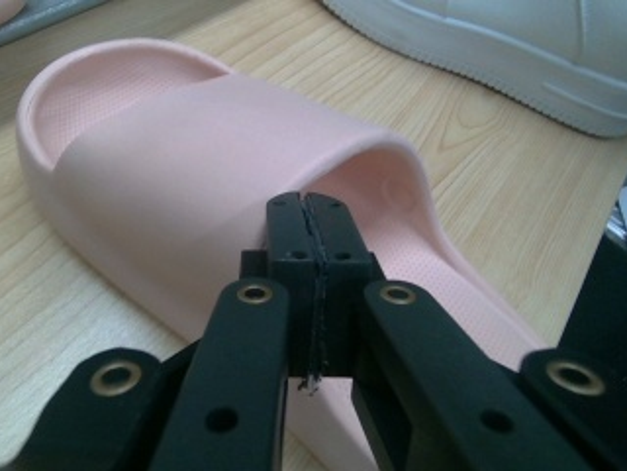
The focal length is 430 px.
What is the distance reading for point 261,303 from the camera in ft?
0.241

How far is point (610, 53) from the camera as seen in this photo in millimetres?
253

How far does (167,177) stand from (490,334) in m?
0.151

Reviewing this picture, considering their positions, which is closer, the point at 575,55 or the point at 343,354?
the point at 343,354

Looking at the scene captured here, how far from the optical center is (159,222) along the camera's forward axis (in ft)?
0.420

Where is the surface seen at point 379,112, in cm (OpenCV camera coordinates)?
(3.8, -7.2, 25.5)

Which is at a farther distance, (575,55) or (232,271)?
(575,55)

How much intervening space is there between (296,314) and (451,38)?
0.250m

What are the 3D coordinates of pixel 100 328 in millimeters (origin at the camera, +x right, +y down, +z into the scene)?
(-80, 35, 152)

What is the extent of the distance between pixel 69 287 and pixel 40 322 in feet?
0.053

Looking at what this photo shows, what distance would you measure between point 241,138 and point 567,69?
231mm

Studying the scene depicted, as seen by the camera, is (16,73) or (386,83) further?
(386,83)

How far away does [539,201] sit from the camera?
0.256 m

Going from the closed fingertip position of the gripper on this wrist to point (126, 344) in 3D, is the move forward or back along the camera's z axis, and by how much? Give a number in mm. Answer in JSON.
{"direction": "forward", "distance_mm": 45}

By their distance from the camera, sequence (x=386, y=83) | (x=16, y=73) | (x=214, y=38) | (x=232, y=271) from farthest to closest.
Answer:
(x=386, y=83), (x=214, y=38), (x=16, y=73), (x=232, y=271)

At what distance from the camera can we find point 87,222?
0.146 meters

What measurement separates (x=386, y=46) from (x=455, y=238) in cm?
14.3

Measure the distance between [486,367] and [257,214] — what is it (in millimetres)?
65

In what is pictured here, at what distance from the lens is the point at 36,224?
16.3 centimetres

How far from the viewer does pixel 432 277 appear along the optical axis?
19.8 centimetres

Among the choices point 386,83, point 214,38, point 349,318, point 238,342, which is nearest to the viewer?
point 238,342

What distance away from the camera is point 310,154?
0.117 meters

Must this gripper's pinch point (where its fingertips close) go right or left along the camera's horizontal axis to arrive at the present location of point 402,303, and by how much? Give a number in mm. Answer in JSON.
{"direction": "right", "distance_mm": 21}

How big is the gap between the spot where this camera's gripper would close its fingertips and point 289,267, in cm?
2.8

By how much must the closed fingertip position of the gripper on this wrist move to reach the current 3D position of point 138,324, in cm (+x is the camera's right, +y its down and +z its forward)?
(-6.2, 3.9, 5.0)

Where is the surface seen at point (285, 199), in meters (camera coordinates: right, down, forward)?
(-0.007, -0.009, 0.108)

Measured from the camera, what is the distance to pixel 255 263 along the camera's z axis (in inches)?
3.63
